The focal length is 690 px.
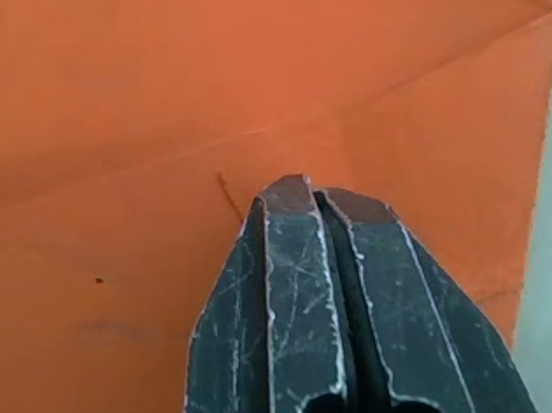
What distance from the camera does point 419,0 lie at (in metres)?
0.127

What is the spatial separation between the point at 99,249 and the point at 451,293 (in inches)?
1.99

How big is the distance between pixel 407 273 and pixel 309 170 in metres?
0.041

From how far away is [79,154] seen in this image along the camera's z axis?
0.103 m

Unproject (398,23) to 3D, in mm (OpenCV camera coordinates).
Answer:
(23, -34, 124)

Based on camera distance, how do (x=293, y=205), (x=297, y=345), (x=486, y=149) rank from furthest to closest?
(x=486, y=149) > (x=293, y=205) > (x=297, y=345)

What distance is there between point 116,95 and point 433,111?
0.173ft

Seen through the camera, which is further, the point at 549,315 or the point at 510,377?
the point at 549,315

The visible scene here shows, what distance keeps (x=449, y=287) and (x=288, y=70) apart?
57mm

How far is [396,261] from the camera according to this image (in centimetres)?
7.3

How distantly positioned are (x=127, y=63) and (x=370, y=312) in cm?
6.4

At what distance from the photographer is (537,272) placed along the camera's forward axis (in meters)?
0.112

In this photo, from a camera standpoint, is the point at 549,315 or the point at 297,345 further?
the point at 549,315

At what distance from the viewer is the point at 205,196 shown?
10.5 cm

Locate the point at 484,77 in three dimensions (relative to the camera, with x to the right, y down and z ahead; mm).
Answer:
(37, -23, 120)

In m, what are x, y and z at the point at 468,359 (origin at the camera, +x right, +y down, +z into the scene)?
(0.018, 0.014, 0.065)

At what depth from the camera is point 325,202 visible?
9.4cm

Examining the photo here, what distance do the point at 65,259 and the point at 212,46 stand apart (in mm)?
44

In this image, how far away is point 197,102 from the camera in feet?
0.363

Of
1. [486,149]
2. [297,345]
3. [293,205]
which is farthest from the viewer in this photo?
[486,149]

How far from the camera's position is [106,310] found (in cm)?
9.4

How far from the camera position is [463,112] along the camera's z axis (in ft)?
0.381

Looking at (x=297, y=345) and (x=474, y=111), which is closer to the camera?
(x=297, y=345)
